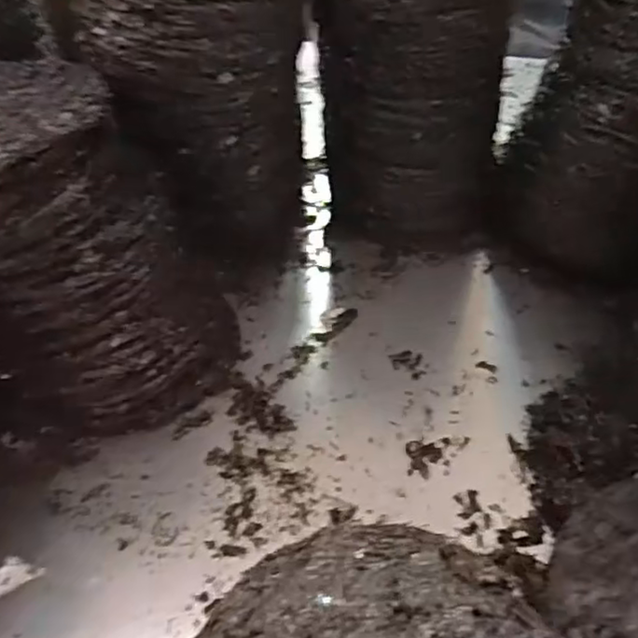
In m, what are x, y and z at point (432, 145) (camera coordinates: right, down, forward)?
(0.117, -0.179, 0.639)

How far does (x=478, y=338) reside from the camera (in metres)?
0.642

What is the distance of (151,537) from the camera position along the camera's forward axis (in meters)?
0.513

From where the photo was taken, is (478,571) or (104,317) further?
(104,317)

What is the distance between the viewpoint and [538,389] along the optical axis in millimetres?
583

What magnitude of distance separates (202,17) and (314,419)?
0.348m

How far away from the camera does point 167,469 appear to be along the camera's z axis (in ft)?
1.803

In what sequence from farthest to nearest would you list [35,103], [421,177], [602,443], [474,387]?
[421,177] → [474,387] → [602,443] → [35,103]

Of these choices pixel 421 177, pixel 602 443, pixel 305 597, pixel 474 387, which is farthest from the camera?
pixel 421 177

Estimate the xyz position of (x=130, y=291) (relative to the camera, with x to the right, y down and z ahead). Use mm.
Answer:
(-151, -23, 524)

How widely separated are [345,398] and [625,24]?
15.85 inches

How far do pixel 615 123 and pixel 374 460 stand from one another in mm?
365

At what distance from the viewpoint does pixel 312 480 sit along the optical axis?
53.6 centimetres

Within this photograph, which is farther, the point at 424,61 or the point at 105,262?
the point at 424,61

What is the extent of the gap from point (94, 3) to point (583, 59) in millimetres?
420

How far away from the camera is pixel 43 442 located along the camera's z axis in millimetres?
583

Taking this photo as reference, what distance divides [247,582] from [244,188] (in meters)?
0.395

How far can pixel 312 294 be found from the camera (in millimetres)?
686

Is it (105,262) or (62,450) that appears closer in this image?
(105,262)

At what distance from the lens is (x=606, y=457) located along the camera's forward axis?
0.519m

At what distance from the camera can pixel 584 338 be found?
2.031 feet

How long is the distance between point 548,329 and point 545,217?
115mm

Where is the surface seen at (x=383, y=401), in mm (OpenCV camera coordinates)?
(60, 75, 586)
